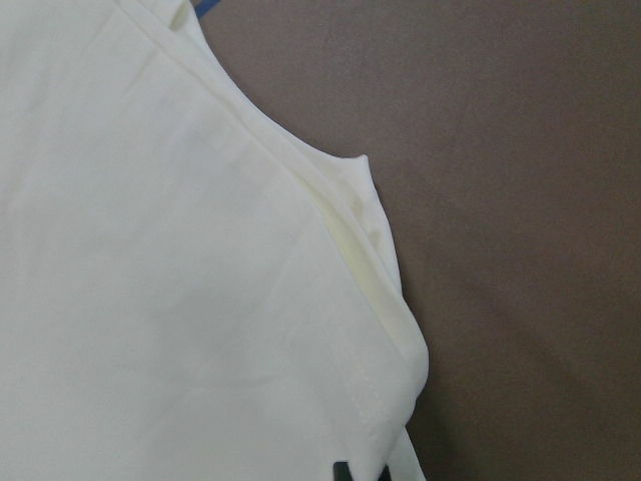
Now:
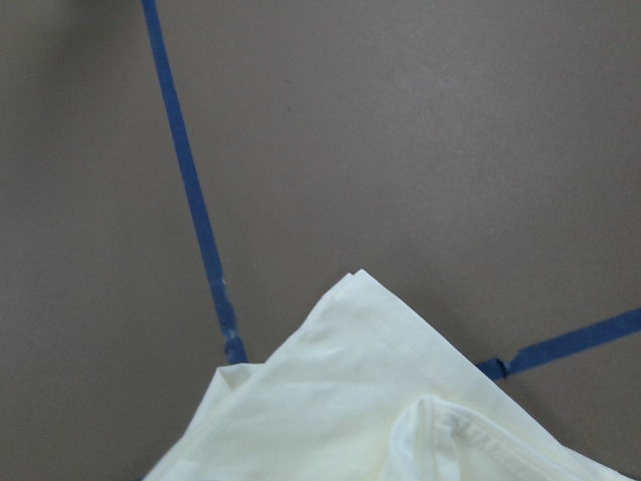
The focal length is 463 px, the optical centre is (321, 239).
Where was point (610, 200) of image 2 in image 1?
out of view
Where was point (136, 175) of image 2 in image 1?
out of view
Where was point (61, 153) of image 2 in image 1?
out of view
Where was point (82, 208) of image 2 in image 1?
out of view
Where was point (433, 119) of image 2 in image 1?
out of view
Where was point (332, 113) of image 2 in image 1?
out of view
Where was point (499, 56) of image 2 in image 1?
out of view
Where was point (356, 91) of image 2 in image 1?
out of view
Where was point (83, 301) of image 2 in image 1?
out of view
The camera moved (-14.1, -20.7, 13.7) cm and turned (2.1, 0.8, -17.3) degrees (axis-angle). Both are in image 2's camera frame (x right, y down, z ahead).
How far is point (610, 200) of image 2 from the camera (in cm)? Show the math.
Match in image 1: out of view, so can't triangulate
Estimated depth ~ 24.1 cm
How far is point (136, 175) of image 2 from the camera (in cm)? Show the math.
Match in image 1: out of view, so can't triangulate
Estimated depth ~ 30.4 cm
